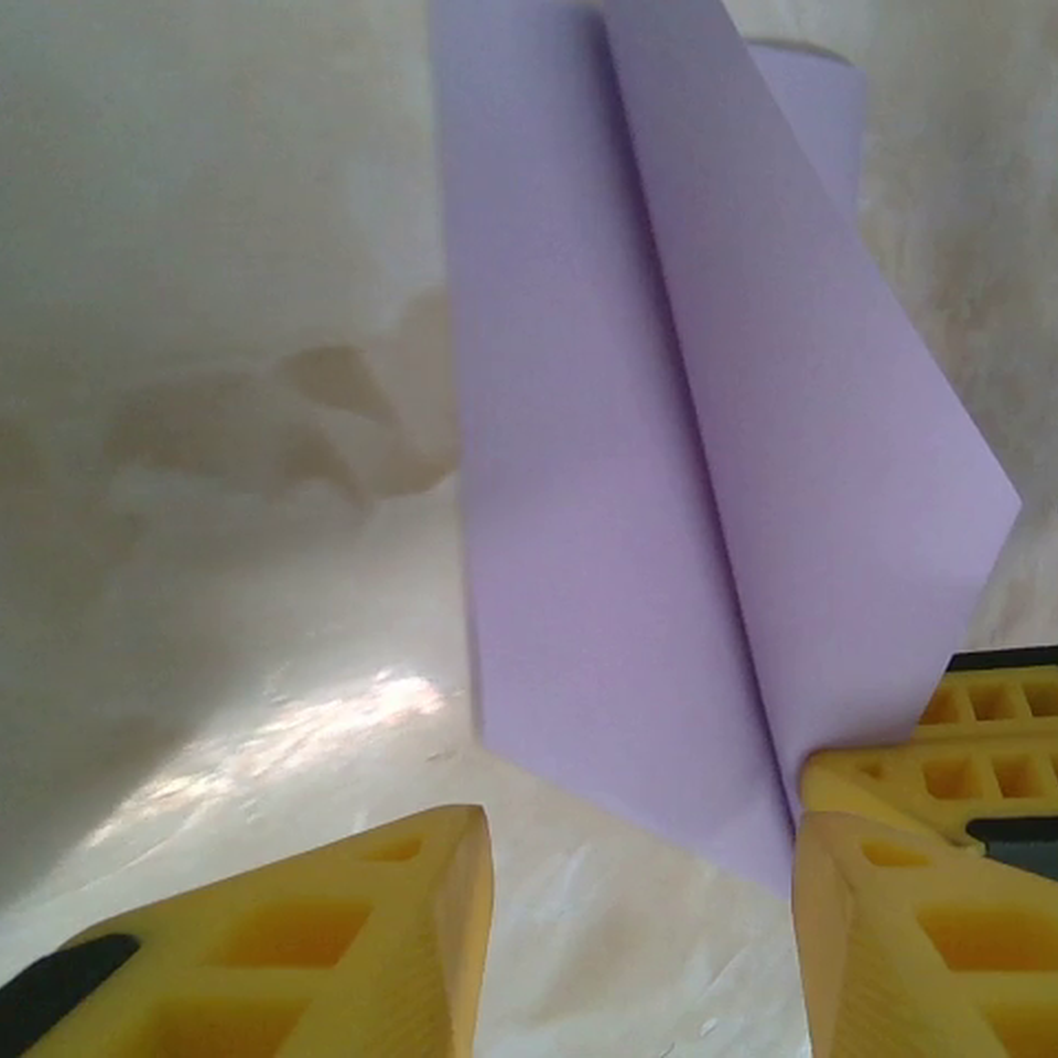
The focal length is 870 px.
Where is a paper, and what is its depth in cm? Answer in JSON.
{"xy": [622, 556], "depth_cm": 14.9}
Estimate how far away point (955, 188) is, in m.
0.207
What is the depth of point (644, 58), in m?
0.119
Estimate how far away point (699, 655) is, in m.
0.169
